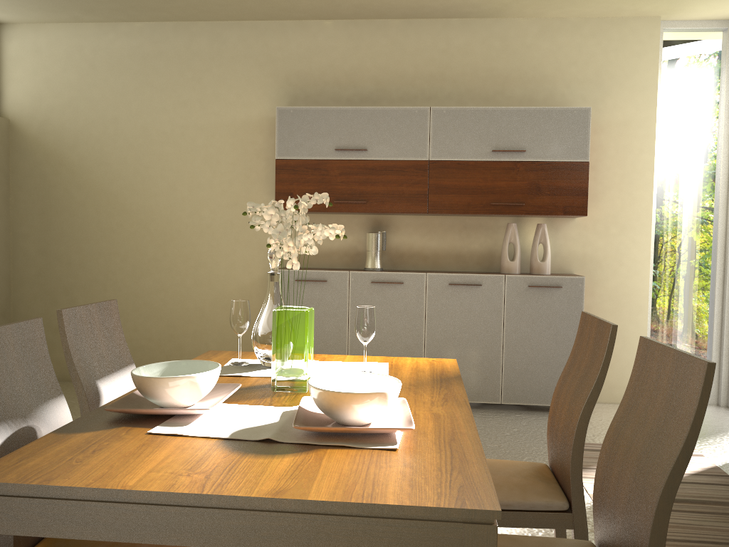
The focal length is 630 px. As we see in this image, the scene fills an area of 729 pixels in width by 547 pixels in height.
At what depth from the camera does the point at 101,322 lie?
2.20 meters

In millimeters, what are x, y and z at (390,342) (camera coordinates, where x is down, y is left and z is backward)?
(524, -196, -4768)

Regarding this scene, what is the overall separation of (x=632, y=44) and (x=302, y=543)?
4.83m

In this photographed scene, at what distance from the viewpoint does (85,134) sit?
525 cm

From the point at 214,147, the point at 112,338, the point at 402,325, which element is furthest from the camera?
the point at 214,147

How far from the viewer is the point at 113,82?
17.1 feet

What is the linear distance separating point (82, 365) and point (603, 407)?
13.2 feet

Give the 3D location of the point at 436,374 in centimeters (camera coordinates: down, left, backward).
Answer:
(35, -25, -220)

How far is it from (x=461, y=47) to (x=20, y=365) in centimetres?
421

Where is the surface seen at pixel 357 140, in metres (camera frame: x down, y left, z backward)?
(-0.99, 0.05, -4.71)

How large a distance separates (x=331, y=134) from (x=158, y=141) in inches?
60.0

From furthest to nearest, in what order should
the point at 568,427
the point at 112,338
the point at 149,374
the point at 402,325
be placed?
1. the point at 402,325
2. the point at 112,338
3. the point at 568,427
4. the point at 149,374

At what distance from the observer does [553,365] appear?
15.3 feet

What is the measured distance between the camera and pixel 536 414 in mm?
4619

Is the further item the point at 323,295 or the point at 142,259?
the point at 142,259

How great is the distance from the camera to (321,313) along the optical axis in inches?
189

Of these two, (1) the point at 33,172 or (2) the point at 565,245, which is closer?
(2) the point at 565,245

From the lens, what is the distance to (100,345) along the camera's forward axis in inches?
84.9

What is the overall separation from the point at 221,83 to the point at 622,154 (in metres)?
3.22

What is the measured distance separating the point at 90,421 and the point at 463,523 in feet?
3.20

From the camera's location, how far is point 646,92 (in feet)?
15.9

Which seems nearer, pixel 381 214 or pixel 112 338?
pixel 112 338

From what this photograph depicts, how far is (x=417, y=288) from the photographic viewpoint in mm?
4728
